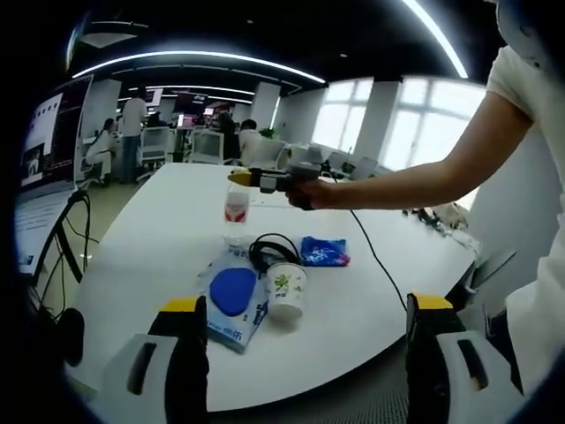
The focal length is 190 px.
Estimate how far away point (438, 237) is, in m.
0.885
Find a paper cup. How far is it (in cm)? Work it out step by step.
Pixel: (287, 277)
Edges: (268, 291), (304, 291)
Size in pixels = 304 - 268 = 36 px
True size: about 5.5 cm
Depth = focal length * true size / size in pixels = 190 * 5.5 / 36 = 29.0 cm
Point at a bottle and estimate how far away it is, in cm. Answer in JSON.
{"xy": [236, 208], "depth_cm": 37.7}
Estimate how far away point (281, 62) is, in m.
3.159
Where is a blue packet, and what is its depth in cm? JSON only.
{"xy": [316, 252], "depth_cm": 45.4}
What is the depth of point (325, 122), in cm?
413.3
